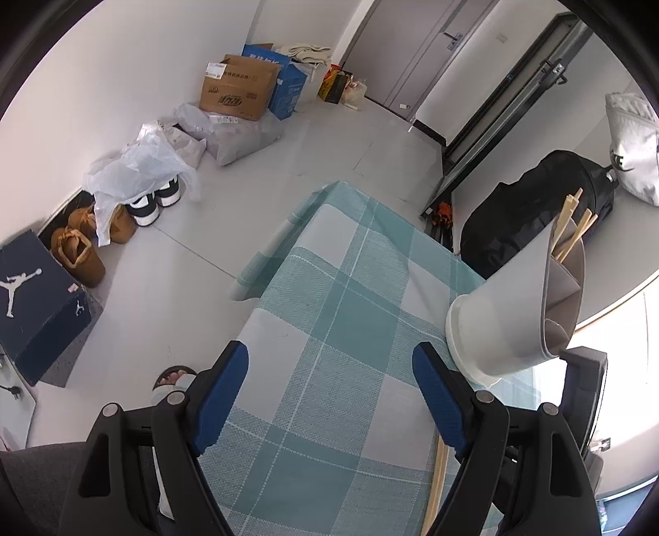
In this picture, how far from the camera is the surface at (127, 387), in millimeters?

About 398 mm

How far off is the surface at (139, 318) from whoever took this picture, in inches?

About 18.9 in

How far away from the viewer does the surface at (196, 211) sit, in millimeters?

About 671 mm

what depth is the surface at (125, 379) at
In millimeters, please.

About 404 mm

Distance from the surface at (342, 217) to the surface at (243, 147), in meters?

About 0.747 m

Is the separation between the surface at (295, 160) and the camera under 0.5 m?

Nope

